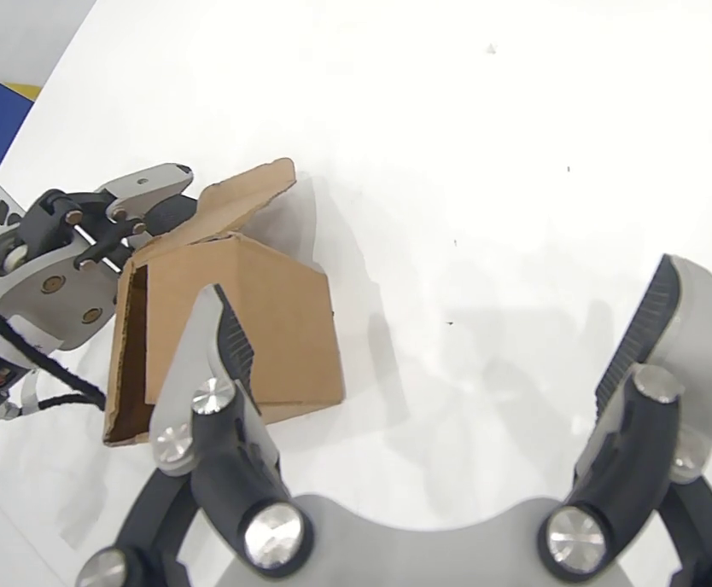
Query: Give me the range from the camera to the spot at (669, 452).
Result: 5.8 cm
Query: From the camera, how far is the spot at (191, 558)?
Result: 26.1 cm
Query: Determine whether the spot at (300, 198) is positioned at a distance of less than 13 cm from the camera.
Result: no
Query: Straight-line distance, the spot at (229, 70) to the spot at (557, 385)?
Result: 36.2 cm
Query: What's the range from the camera to the spot at (132, 478)?
Result: 29.4 cm
Query: Which sits closer to the camera, the spot at (229, 70) or the spot at (557, 385), in this frame?
Result: the spot at (557, 385)
Query: depth from camera for the spot at (335, 258)
Result: 26.6 cm
